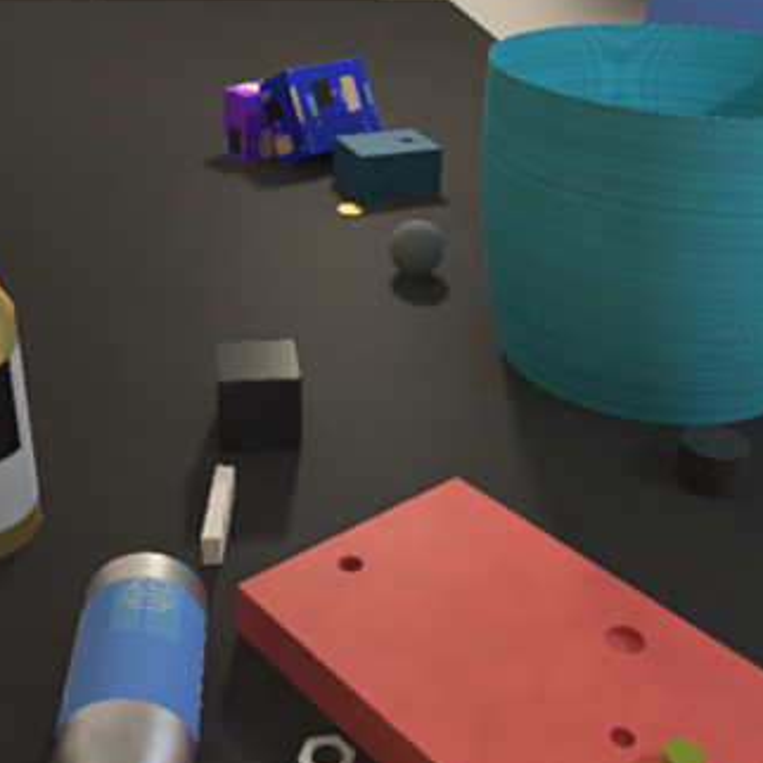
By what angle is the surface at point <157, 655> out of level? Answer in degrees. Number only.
25
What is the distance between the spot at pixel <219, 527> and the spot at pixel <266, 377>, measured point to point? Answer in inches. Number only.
4.0
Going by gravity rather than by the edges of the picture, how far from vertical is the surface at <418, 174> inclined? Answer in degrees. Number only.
0
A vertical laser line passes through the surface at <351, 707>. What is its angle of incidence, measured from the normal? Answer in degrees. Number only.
89
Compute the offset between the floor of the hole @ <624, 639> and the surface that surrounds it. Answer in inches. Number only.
0.2
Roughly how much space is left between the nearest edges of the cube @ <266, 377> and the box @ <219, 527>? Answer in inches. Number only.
1.5
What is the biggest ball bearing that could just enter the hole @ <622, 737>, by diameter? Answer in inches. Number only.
0.4
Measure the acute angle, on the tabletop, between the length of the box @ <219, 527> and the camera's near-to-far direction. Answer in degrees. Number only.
2
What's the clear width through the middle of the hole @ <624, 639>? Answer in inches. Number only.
0.7
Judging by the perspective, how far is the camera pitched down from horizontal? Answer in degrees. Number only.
29
